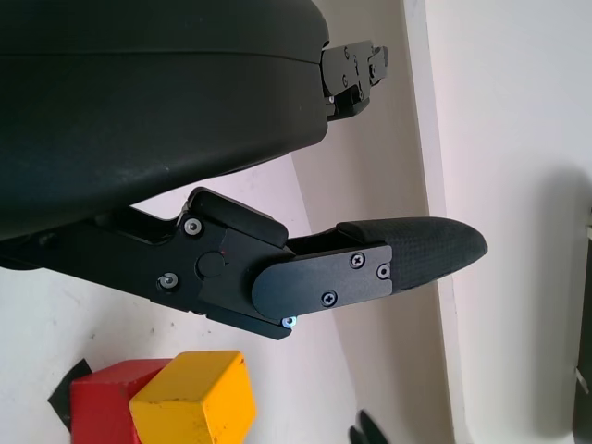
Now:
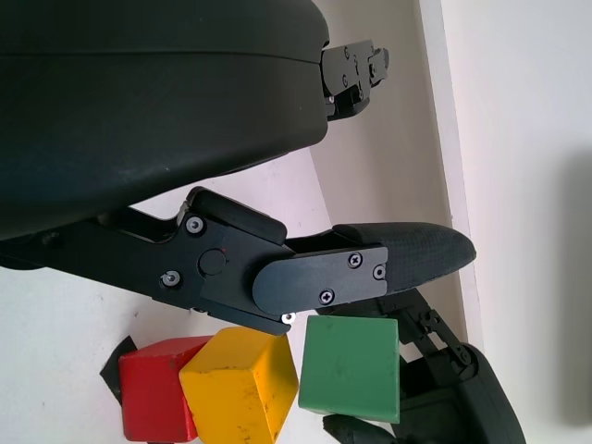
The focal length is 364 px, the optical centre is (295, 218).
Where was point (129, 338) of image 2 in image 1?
[83, 361]
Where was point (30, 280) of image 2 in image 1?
out of view
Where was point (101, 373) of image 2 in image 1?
[49, 399]
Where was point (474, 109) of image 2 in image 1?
[457, 126]
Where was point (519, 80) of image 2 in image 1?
[500, 100]
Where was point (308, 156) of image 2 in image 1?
[291, 166]
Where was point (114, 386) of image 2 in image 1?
[63, 412]
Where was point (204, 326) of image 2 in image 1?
[168, 345]
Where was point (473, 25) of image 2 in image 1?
[457, 44]
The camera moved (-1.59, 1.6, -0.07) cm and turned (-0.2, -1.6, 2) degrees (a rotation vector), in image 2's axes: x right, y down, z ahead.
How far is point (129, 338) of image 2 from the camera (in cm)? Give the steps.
Same point in image 1: (83, 361)
Lens distortion: small
Without the rotation = (83, 361) rotated by (0.2, 1.6, -2) degrees = (102, 364)
Disparity in x = 102 - 129 = -27 px
Pixels from centre = 102 - 295 = -193 px
Depth = (focal length * move right - pixels from centre * move ahead) / disparity = (364 * (-1.59) - (-193) * (-0.07)) / (-27) = (-578.76 - 13.51) / (-27) = -592.27 / (-27) = 21.9 cm
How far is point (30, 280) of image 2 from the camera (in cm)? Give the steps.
Same point in image 1: out of view, so can't triangulate
Depth ≈ 16.8 cm
